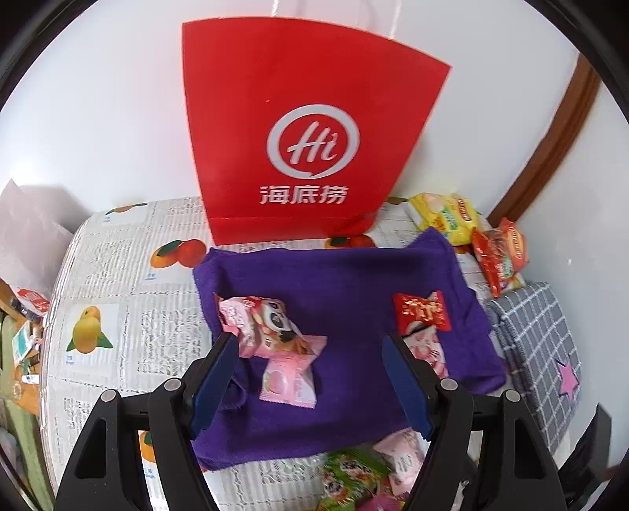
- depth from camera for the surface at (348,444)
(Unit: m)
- From the look of it, the surface at (348,444) is 0.168 m from the camera.
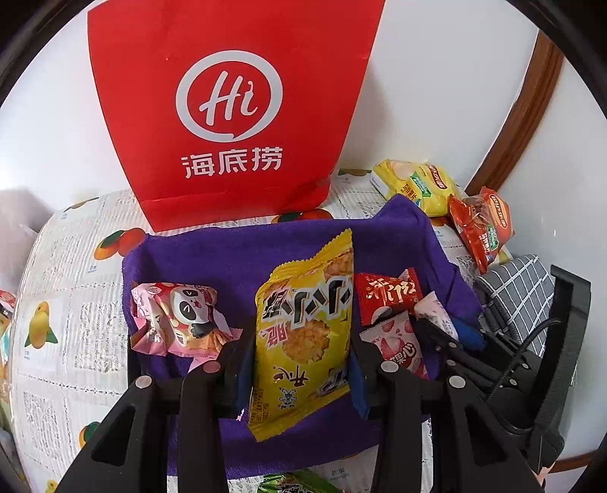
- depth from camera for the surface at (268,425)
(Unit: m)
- From the look of it, the surface at (268,425) is 0.086 m from the camera.
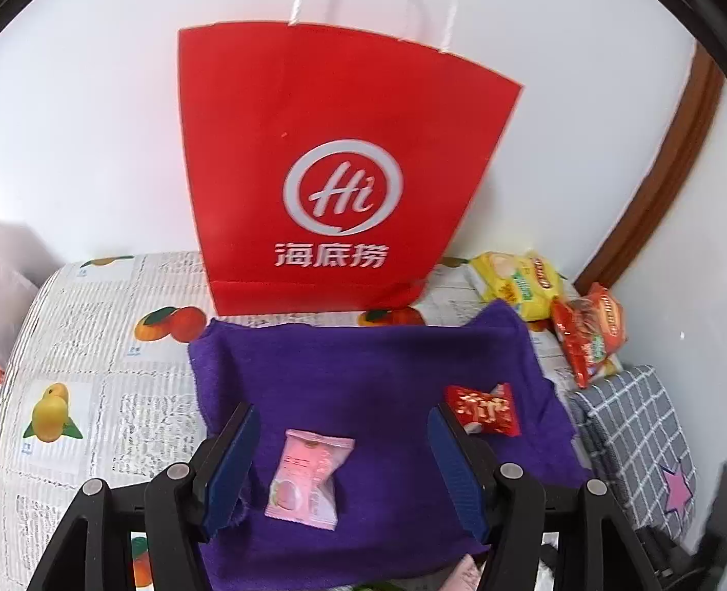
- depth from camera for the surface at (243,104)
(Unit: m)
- From the look of it, the surface at (243,104) is 0.153 m from the camera.
